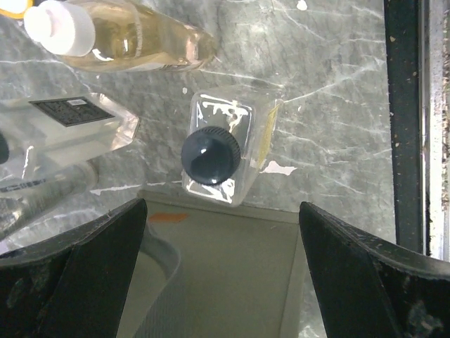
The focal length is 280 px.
Query: How wide should I open the fingers to get around the dark cap @ x=211, y=151?
Result: Probably around 3.5 cm.
Query: Estimate how far from the lens the white cap @ x=58, y=24 is.
Result: It's 16.1 cm away.
Query: In this picture, how far from the camera is the dark cap @ x=211, y=151?
Result: Looks like 16.0 cm.
